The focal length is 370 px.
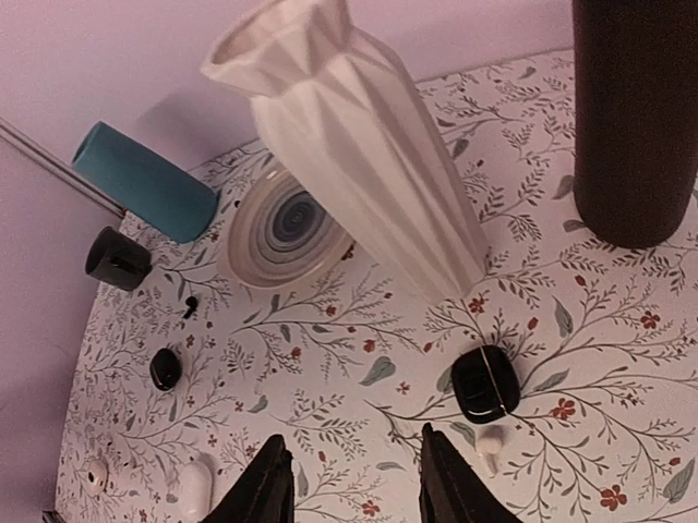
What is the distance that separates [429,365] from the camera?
0.279 m

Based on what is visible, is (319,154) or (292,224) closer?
(319,154)

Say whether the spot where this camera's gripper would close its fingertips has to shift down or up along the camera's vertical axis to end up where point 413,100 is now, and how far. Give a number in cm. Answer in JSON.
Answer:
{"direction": "up", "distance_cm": 12.4}

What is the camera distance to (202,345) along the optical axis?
41.8cm

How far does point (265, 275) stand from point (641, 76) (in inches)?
14.64

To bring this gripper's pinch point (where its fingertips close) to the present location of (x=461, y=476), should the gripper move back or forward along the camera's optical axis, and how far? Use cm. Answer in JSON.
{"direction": "back", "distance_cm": 2.5}

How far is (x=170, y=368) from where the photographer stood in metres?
0.407

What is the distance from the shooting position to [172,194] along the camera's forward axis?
0.464m

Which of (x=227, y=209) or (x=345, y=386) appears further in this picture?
(x=227, y=209)

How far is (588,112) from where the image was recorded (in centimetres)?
17.4

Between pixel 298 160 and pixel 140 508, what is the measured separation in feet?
1.588

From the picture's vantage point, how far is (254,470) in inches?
2.87

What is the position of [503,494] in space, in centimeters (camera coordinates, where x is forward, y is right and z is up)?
(20.7, 10.5, -16.2)

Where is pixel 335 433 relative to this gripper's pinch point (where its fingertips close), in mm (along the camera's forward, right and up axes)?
(197, -14, -94)

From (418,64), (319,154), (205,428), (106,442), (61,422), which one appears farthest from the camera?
(61,422)

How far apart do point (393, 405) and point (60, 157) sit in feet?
2.687

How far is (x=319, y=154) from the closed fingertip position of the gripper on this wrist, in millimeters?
114

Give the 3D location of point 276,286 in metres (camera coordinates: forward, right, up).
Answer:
(0.377, -0.076, -0.027)

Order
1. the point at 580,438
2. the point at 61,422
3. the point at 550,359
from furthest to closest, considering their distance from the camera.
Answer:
the point at 61,422 → the point at 550,359 → the point at 580,438

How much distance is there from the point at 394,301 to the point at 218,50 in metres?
0.241

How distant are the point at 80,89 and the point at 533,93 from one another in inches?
26.19

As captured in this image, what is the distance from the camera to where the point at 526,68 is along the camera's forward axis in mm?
359

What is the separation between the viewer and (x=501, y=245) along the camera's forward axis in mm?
291

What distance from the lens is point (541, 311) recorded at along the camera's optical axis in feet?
0.828

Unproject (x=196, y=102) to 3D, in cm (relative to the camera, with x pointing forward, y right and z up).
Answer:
(49.8, -23.3, 23.7)

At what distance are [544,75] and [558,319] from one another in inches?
10.84

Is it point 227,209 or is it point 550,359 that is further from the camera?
point 227,209
